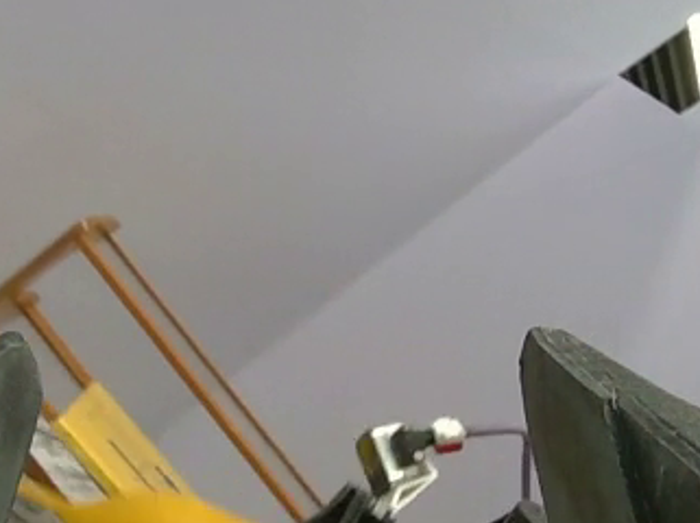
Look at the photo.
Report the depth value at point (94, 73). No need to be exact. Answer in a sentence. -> The image puts point (94, 73) at a depth of 88 centimetres.
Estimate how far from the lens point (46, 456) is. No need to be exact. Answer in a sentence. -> From the viewpoint of this photo, point (46, 456) is 110 centimetres away.
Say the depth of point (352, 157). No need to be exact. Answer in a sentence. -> Point (352, 157) lies at roughly 112 centimetres from the camera.
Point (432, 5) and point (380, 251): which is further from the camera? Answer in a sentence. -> In terms of distance to the camera, between point (432, 5) and point (380, 251) the larger belongs to point (380, 251).
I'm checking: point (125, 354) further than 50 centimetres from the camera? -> yes
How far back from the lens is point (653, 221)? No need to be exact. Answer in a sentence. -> The depth of point (653, 221) is 109 centimetres.
